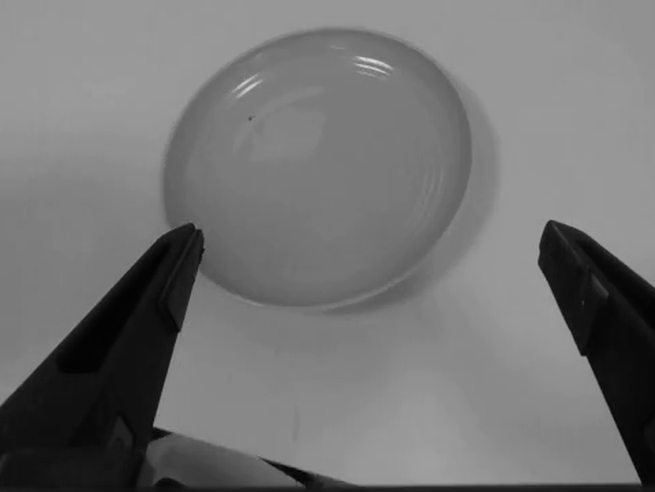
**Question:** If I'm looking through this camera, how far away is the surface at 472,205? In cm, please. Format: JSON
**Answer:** {"estimate_cm": 21.7}

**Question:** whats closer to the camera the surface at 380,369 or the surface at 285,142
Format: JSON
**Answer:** {"estimate": "surface at 380,369"}

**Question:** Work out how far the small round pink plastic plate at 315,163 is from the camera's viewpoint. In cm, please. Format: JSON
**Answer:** {"estimate_cm": 25.0}

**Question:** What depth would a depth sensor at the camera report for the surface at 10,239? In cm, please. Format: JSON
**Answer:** {"estimate_cm": 27.6}

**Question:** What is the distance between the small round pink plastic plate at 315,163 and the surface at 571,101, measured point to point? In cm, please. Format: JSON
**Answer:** {"estimate_cm": 13.6}

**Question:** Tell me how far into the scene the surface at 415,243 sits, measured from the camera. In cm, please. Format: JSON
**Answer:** {"estimate_cm": 21.0}

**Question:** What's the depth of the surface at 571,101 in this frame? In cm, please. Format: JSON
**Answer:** {"estimate_cm": 22.1}

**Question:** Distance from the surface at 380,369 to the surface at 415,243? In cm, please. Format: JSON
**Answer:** {"estimate_cm": 6.0}

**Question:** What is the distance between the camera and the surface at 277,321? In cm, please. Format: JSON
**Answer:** {"estimate_cm": 22.1}

